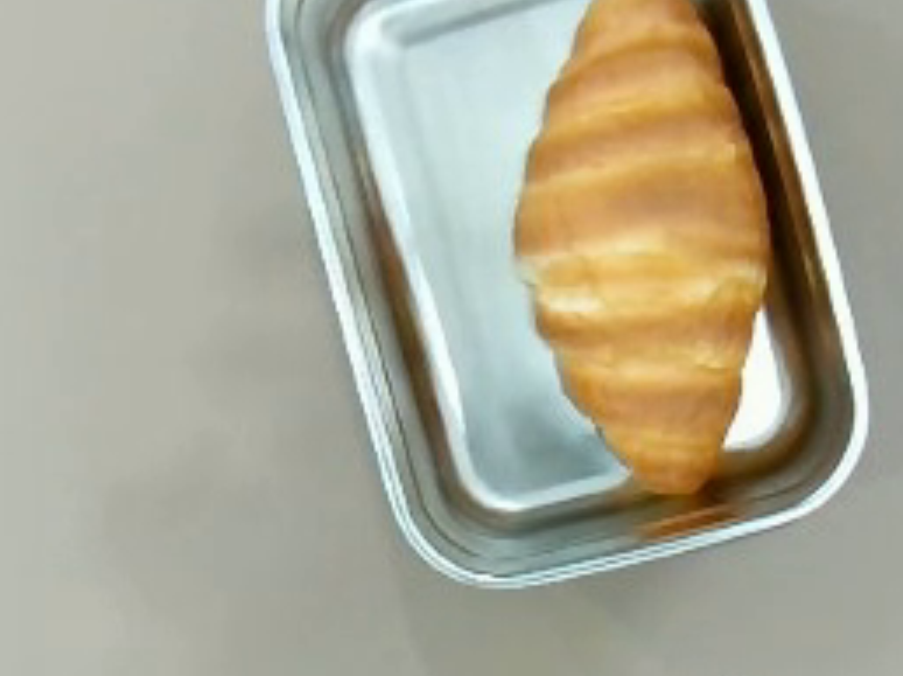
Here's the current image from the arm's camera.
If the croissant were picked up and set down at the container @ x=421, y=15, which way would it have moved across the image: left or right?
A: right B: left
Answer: B
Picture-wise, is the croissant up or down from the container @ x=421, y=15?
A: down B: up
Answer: A
